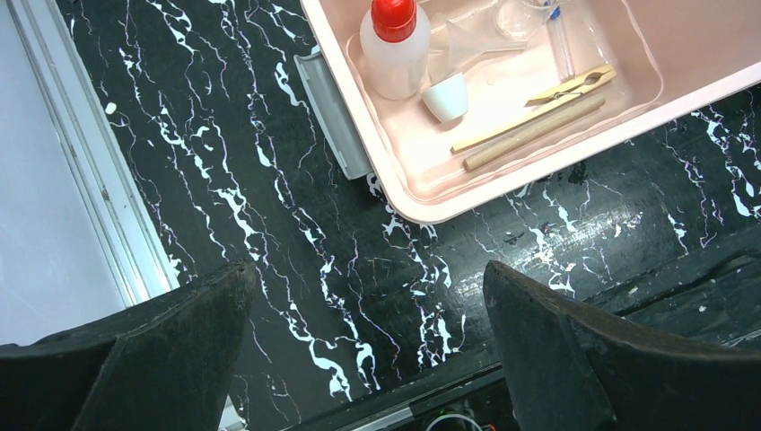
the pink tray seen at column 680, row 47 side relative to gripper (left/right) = right
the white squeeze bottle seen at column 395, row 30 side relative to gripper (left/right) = right
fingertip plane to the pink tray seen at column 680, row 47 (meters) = 0.23
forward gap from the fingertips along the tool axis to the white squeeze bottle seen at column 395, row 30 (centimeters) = 21
